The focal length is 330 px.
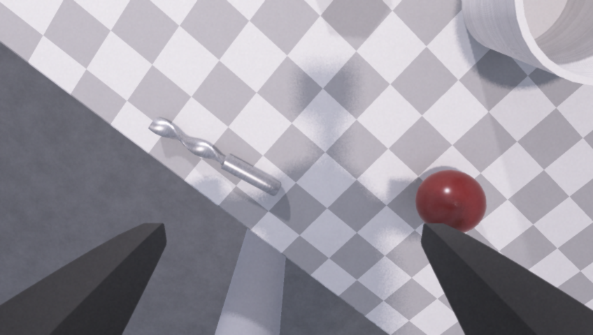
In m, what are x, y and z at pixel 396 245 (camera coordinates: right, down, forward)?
(0.077, 0.060, 0.257)

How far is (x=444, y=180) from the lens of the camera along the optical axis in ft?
0.68

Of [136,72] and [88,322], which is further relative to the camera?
[136,72]

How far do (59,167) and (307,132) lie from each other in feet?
3.76

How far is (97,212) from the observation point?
112.7 centimetres

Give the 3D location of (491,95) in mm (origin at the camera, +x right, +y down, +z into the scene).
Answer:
(127, -47, 218)

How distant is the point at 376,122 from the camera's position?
0.739 ft

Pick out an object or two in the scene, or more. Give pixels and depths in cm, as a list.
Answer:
- ball [451, 200]: 20.1 cm

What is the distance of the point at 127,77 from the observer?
218 millimetres

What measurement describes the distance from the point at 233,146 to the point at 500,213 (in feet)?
0.66

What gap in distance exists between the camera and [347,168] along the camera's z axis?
0.776 ft

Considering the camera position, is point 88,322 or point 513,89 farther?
point 513,89

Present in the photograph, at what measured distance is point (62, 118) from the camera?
1.02 meters

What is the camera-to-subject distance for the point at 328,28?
206 millimetres

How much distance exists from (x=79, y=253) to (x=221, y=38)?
4.181ft

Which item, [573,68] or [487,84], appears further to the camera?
[487,84]

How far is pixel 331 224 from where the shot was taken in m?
0.25

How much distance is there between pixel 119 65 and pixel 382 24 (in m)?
0.17
